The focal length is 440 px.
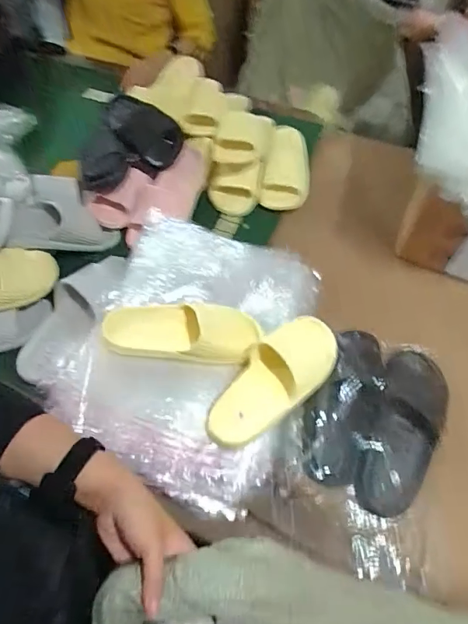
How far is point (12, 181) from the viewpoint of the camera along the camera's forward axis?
2.783ft

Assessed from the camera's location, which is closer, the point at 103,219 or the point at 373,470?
the point at 373,470

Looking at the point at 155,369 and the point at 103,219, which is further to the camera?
the point at 103,219

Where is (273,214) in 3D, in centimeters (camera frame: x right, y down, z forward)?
(8.1, -20.1, 91.5)

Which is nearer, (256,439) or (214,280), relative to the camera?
(256,439)

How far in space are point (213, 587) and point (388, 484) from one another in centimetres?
35.2

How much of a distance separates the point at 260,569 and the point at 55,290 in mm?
548

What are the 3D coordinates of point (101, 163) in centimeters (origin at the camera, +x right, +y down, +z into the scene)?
(-27.4, -30.6, 91.7)

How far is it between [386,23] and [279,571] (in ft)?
4.755

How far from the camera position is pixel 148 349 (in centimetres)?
69.6

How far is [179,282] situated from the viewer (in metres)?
0.773

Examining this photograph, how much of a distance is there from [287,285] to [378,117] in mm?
816

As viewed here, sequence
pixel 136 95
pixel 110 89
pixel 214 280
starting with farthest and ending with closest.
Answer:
pixel 110 89
pixel 136 95
pixel 214 280

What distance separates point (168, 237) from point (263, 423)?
1.191ft

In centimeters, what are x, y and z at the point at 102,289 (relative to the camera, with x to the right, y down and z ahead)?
(-22.1, -3.7, 74.6)

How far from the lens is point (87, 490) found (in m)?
0.430

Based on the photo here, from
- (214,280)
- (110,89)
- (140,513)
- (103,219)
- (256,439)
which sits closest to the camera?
(140,513)

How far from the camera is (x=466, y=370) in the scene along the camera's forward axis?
34.89 inches

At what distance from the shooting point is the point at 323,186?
1.164m

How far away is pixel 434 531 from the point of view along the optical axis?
93.5 centimetres

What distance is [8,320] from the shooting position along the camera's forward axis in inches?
29.62

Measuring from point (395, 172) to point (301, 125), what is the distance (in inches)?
10.55

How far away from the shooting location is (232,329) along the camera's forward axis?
70.5 centimetres
